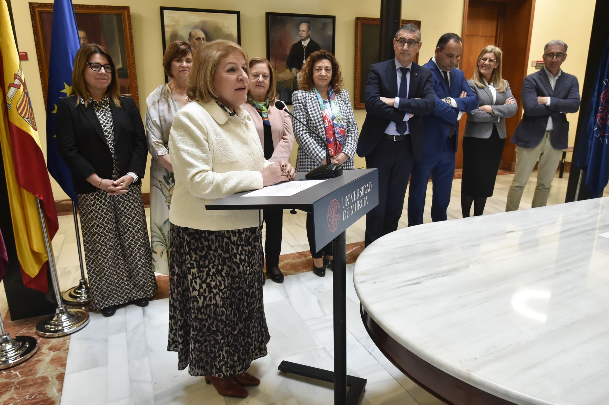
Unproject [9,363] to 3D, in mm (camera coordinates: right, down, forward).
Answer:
(-1453, 794, 2012)

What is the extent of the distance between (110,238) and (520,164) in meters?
3.56

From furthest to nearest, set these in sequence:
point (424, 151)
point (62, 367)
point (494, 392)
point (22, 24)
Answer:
point (22, 24), point (424, 151), point (62, 367), point (494, 392)

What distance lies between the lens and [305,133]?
2883 mm

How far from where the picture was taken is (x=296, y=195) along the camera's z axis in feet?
3.59

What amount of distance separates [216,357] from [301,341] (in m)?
0.65

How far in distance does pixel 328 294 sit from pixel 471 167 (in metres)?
1.89

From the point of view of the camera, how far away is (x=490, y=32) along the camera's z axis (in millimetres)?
6582

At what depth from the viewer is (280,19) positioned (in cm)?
490

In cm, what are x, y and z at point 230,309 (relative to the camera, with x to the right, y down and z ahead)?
(-30, 44, 166)

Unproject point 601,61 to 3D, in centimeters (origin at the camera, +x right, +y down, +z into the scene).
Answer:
(258, -123, 355)

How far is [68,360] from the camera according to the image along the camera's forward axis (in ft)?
6.75

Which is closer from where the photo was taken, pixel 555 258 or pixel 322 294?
pixel 555 258

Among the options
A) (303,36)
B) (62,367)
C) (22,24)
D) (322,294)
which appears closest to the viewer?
(62,367)

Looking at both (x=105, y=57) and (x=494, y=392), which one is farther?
(x=105, y=57)

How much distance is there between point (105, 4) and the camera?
431 centimetres

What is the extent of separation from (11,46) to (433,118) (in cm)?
281

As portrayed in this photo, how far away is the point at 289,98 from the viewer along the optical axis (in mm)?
5180

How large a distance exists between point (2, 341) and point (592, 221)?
9.15ft

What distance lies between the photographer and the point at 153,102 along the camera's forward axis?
252cm

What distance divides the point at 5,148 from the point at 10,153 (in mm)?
33

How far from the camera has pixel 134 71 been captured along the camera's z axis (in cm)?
449

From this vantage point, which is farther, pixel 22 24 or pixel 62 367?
pixel 22 24
